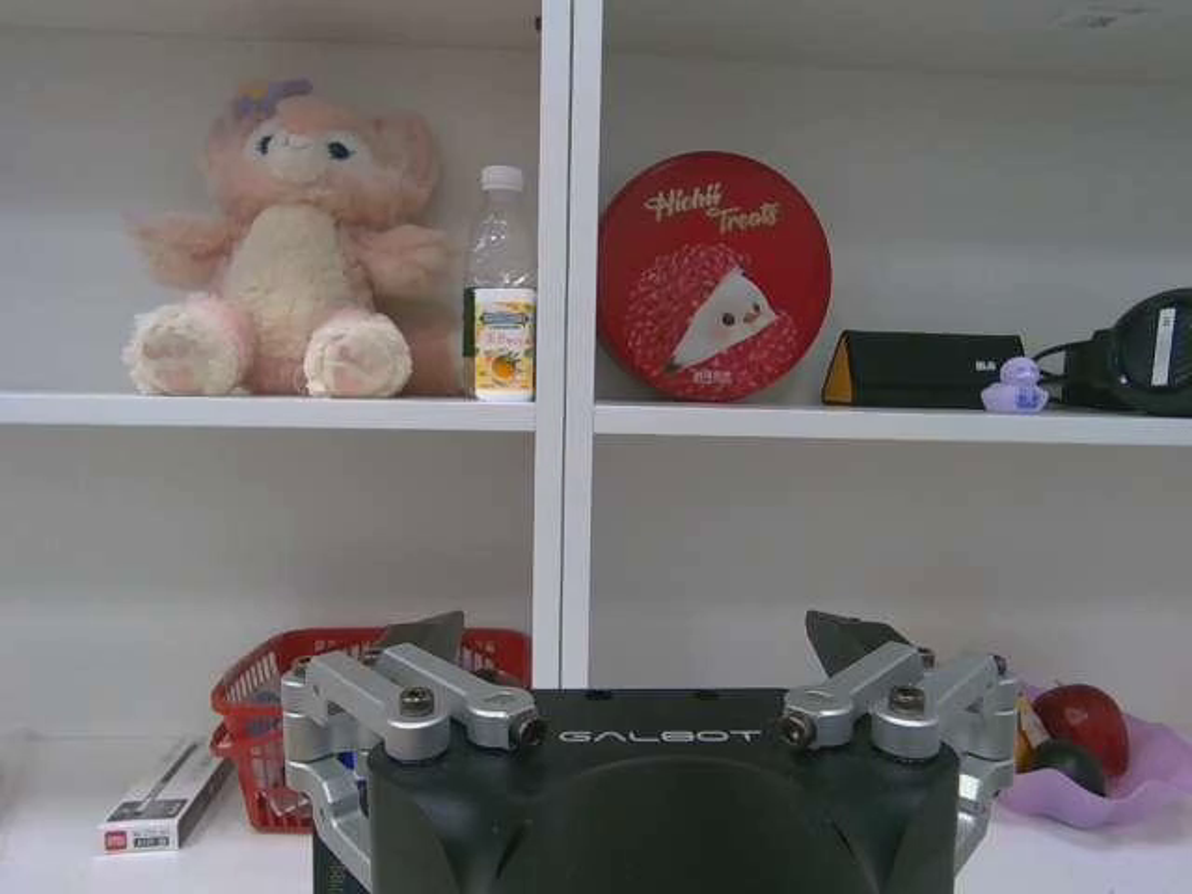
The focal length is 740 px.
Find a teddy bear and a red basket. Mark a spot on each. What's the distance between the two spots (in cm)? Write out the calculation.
Teddy bear: pixel (321, 185), depth ~ 58.0 cm
Red basket: pixel (246, 736), depth ~ 55.3 cm
Gap in the image plane ~ 43.0 cm
Depth gap = 58.0 - 55.3 = 2.7 cm
Distance = sqrt(gap in the image plane**2 + depth gap**2) = sqrt(43.0**2 + 2.7**2) = 43.1 cm
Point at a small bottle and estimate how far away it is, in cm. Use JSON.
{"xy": [498, 287], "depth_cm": 55.6}
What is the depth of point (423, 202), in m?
0.648
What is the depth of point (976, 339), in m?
0.657
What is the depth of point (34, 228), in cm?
67.1
